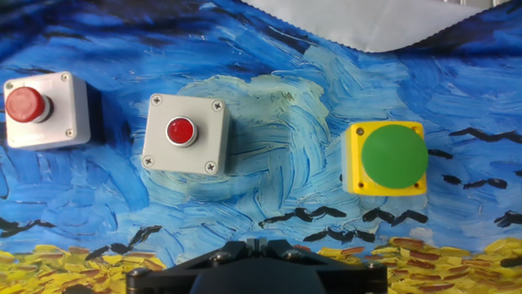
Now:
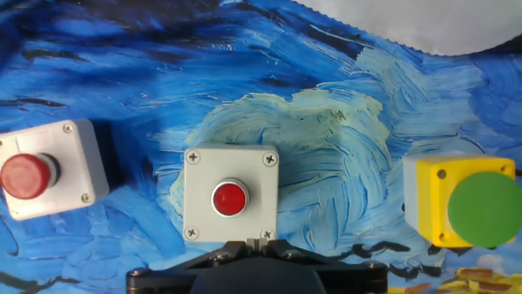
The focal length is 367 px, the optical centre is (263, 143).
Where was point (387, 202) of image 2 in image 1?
[325, 171]
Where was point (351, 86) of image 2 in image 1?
[298, 73]
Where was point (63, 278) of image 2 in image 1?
[41, 221]
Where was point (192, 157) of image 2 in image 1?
[156, 100]
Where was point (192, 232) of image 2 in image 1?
[148, 161]
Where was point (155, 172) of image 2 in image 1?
[132, 134]
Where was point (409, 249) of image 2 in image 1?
[345, 215]
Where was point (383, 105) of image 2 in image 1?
[324, 89]
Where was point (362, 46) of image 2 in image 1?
[309, 44]
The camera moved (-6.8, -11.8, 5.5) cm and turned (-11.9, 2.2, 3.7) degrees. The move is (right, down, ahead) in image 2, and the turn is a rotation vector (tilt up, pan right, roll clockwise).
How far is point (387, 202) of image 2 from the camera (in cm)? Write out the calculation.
In image 1: (325, 171)
Lens distortion: small
Corrected for the turn = (325, 171) rotated by (11.9, -2.2, -3.7) degrees = (310, 91)
Disparity in y = 91 - 202 = -111 px
Pixels from centre = 91 - 143 = -52 px
Depth = (focal length * move down - pixels from centre * move ahead) / disparity = (367 * (-11.8) - (-52) * 5.5) / (-111) = (-4330.6 - (-286)) / (-111) = -4044.6 / (-111) = 36.4 cm
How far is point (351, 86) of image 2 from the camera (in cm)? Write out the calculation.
In image 1: (298, 73)
Lens distortion: small
Corrected for the turn = (298, 73) rotated by (11.9, -2.2, -3.7) degrees = (278, -12)
Disparity in y = -12 - 86 = -98 px
Pixels from centre = -12 - 143 = -155 px
Depth = (focal length * move down - pixels from centre * move ahead) / disparity = (367 * (-11.8) - (-155) * 5.5) / (-98) = (-4330.6 - (-852.5)) / (-98) = -3478.1 / (-98) = 35.5 cm
